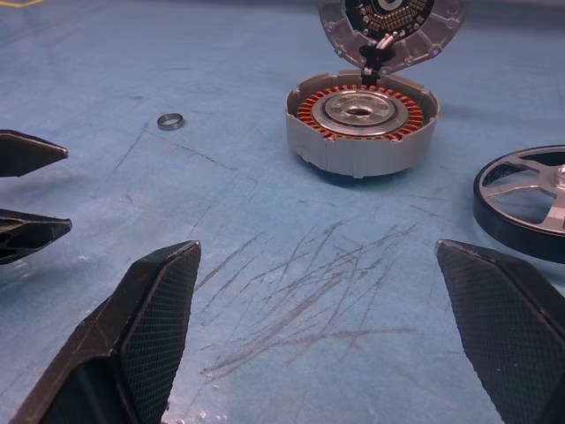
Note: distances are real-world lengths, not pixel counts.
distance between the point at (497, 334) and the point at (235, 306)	113 millimetres.
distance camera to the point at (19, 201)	230 millimetres.
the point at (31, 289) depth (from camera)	177 millimetres.
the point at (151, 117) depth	299 millimetres.
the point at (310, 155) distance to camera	215 millimetres.
